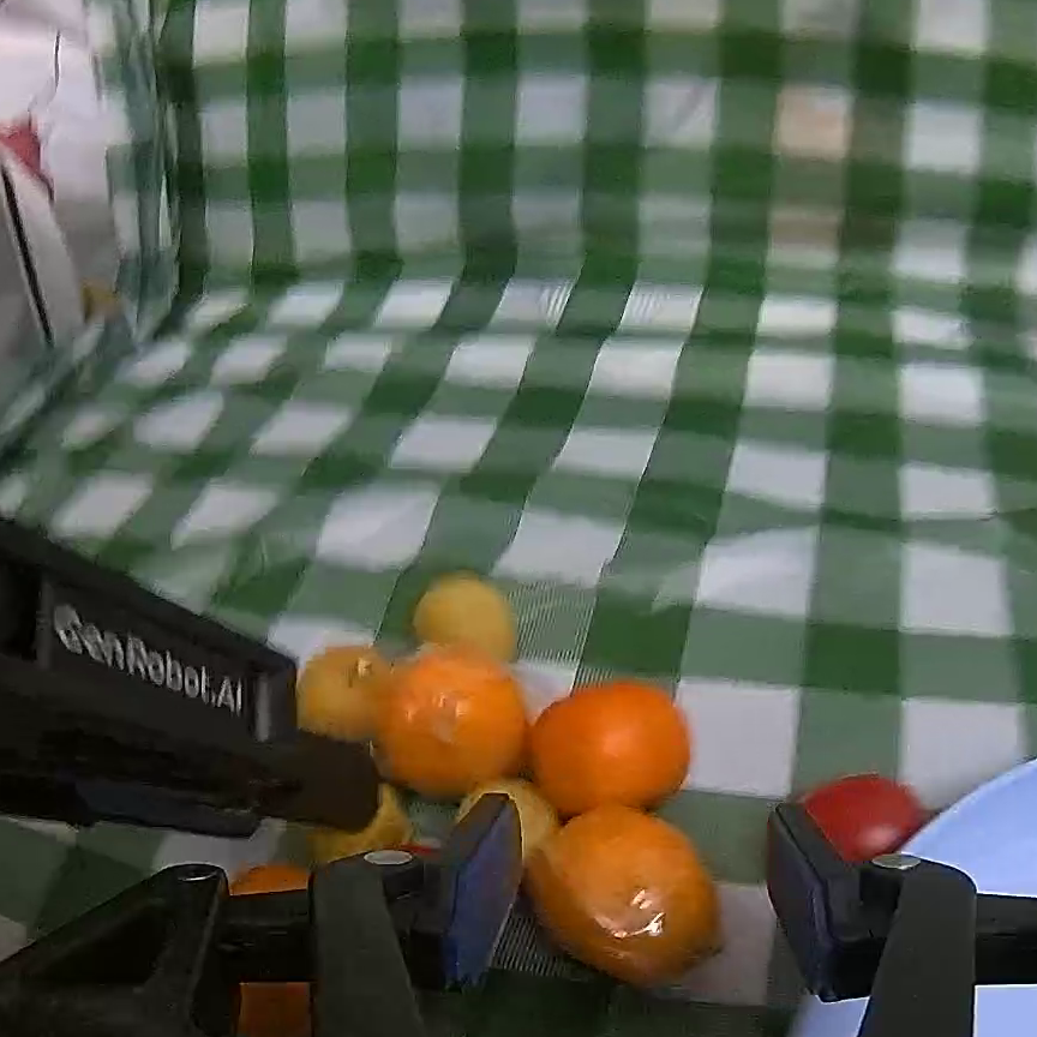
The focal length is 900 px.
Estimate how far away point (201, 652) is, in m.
0.105
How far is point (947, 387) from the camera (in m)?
0.334
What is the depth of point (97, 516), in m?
0.290
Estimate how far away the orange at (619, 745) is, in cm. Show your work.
Actual span ≈ 3.5 cm
Edge pixels: (533, 754), (689, 739)
Apparent span = √((689 − 533)² + (754 − 739)²) = 157 px
Distance from the camera = focal length × actual span ÷ apparent span = 900 × 3.5 ÷ 157 = 20.1 cm
